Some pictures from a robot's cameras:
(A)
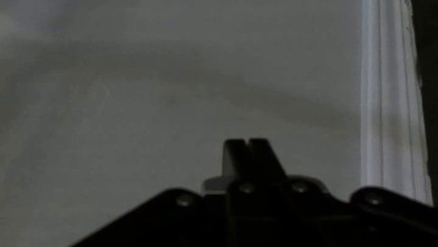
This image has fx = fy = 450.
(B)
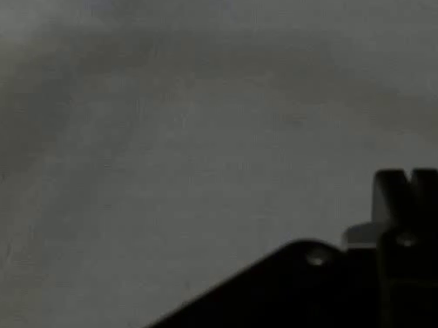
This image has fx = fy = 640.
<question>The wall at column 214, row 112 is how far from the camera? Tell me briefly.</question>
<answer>Estimated at 40.6 cm.</answer>
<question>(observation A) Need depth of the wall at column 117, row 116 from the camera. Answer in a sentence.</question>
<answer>It's about 39.4 cm away.</answer>
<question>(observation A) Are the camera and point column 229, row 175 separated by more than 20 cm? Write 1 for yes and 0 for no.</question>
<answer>0</answer>
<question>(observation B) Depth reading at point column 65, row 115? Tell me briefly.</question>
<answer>40.6 cm from the camera.</answer>
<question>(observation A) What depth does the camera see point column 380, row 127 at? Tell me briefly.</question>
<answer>43.2 cm or so.</answer>
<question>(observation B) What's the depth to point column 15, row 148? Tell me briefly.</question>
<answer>Roughly 39.2 cm.</answer>
